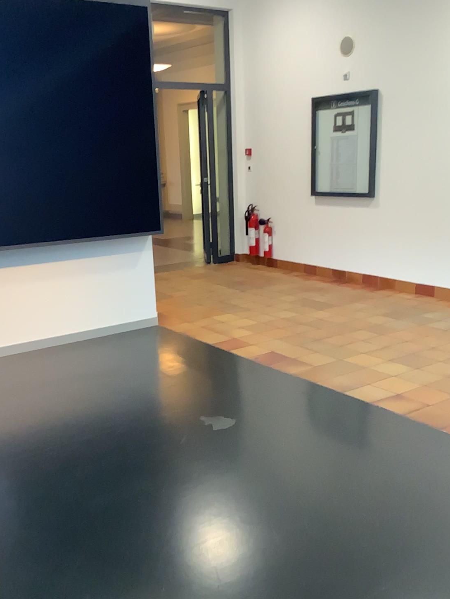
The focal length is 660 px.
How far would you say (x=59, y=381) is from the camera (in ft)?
14.7

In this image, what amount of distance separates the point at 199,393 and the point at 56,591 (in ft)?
6.54

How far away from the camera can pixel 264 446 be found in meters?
3.46

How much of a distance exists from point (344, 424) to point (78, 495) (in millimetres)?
1540

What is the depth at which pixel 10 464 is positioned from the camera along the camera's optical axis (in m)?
3.32

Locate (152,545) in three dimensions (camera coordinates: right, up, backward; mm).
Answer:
(-289, -986, -2596)

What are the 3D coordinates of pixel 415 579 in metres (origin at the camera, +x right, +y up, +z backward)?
(0.69, -1.02, -2.35)

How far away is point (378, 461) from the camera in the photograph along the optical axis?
3.25 m

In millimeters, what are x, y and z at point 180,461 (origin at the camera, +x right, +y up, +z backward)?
(-225, -825, -3308)

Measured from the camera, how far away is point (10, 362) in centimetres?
489

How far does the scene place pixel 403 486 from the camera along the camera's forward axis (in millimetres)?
2993

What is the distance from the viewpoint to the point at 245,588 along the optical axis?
2.31 meters

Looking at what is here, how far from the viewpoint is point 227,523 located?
274 cm

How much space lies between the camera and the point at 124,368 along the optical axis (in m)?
4.67
